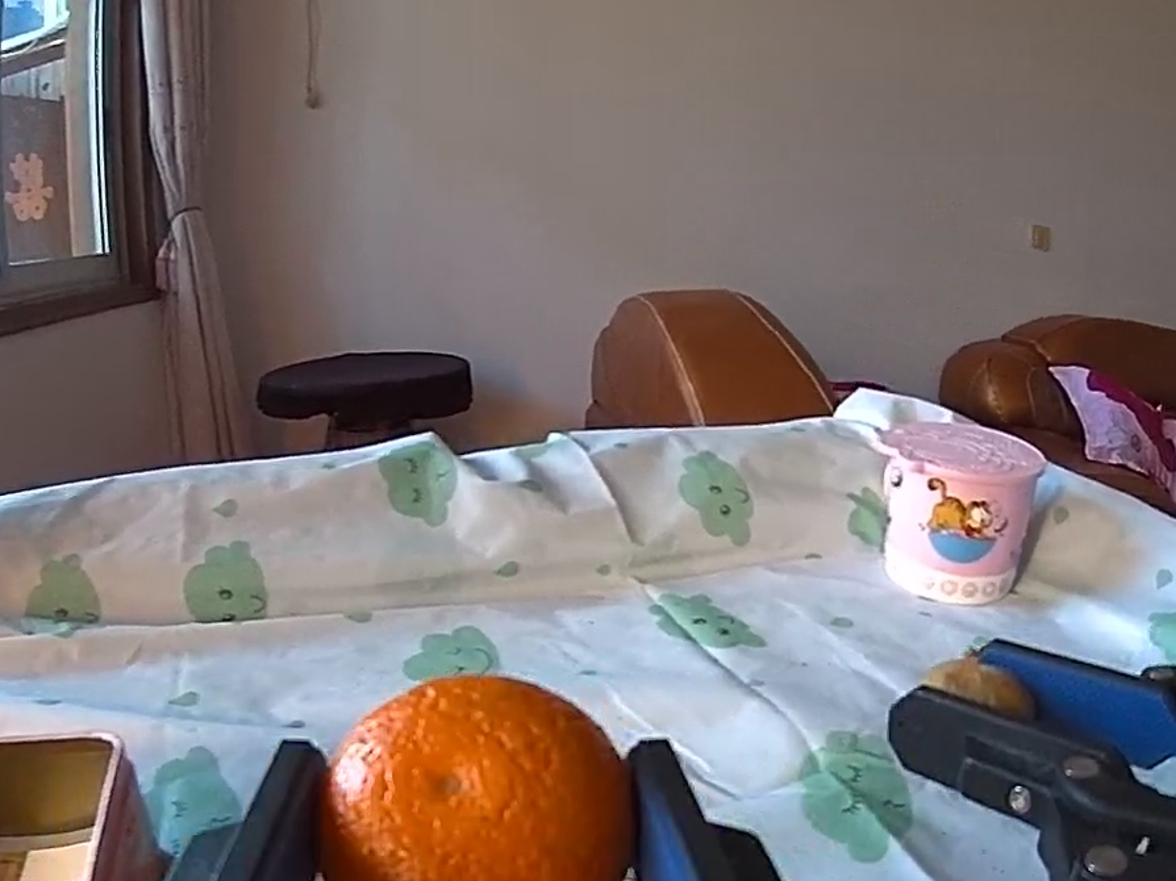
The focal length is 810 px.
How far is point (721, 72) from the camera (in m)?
2.087
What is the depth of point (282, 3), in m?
2.103
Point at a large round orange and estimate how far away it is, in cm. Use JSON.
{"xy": [478, 810], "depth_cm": 9.8}
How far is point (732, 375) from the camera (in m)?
1.318
